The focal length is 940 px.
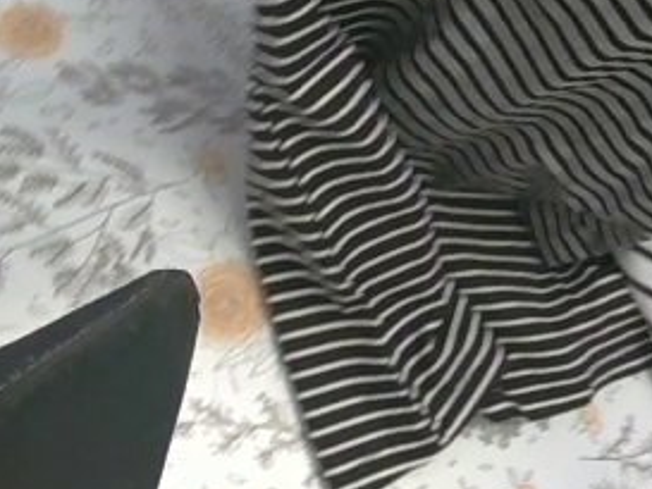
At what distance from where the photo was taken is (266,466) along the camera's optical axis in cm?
45.6

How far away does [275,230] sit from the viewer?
460mm

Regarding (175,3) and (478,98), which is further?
(175,3)

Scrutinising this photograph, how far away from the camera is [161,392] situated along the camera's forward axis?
0.14 meters

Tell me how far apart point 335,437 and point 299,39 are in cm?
19.9

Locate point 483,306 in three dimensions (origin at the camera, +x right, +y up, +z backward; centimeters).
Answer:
(8.4, -3.3, -49.1)

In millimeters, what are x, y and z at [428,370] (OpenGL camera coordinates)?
(52, -62, -468)

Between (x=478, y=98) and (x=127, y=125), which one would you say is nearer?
(x=478, y=98)

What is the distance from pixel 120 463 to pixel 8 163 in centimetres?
34.7

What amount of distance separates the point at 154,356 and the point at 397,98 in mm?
304

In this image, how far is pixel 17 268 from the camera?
17.35 inches

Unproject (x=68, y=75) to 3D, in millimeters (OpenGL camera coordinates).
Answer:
(-122, 82, -467)

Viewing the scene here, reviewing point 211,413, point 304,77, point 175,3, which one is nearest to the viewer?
point 304,77

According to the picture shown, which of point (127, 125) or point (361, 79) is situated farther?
point (127, 125)

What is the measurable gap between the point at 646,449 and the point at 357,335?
0.19 meters

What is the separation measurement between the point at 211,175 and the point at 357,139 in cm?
10.9

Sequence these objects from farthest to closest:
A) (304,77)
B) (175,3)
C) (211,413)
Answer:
(175,3) → (211,413) → (304,77)

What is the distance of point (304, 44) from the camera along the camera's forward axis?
1.194 ft

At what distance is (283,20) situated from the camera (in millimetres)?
353

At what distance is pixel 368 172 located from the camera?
408 mm

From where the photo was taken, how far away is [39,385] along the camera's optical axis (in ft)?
0.35

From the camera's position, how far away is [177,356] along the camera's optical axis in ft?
0.50

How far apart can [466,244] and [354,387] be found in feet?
0.31
